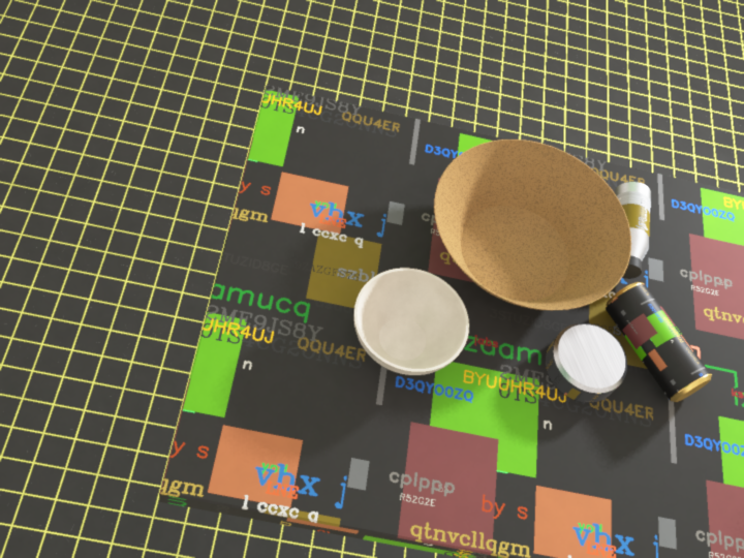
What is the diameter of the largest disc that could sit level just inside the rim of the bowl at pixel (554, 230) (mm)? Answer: 231
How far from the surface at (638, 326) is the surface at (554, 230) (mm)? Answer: 166
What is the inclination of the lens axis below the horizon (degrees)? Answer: 57
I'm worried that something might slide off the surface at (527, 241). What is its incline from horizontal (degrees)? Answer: 0
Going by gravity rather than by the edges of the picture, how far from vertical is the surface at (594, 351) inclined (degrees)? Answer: 90
